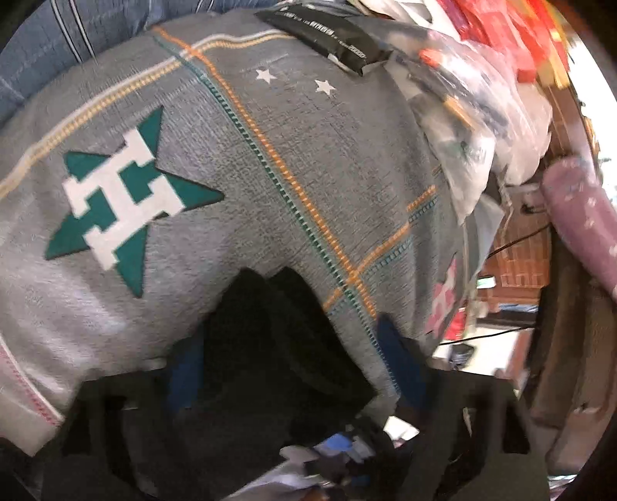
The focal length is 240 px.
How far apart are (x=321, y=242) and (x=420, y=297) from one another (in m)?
0.13

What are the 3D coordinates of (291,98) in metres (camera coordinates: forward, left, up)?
(0.155, 0.006, 0.117)

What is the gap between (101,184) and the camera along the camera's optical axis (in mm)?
101

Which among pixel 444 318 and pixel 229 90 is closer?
pixel 229 90

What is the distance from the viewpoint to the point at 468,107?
7.10 inches

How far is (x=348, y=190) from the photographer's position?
0.556ft

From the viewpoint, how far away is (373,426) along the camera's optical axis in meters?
0.16

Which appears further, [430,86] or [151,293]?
[430,86]

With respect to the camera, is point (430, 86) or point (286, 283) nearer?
point (286, 283)

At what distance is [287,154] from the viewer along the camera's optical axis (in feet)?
0.49

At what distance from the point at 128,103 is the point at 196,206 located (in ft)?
0.32

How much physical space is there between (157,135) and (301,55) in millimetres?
150

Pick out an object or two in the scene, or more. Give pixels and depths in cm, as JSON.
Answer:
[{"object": "bedspread", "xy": [289, 154], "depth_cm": 15.1}]

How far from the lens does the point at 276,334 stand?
0.13 m

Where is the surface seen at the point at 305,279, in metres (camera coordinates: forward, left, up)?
(0.152, -0.004, -0.018)

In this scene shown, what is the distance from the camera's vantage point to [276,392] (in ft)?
0.41

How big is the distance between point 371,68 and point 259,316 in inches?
9.73

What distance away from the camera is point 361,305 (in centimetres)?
17.3
